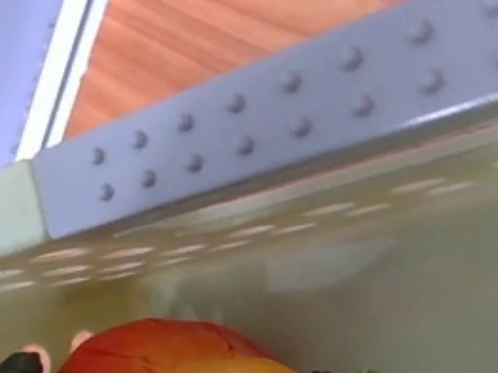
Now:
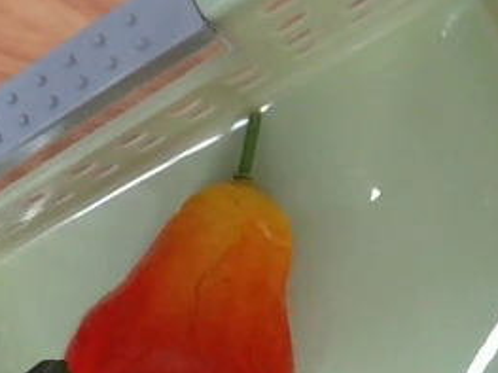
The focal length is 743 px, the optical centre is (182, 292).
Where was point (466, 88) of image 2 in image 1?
out of view
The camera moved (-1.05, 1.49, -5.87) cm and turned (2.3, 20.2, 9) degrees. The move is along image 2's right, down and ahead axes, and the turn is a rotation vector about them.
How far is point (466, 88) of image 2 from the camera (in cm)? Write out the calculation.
In image 1: out of view, so can't triangulate
Estimated depth: about 19.1 cm
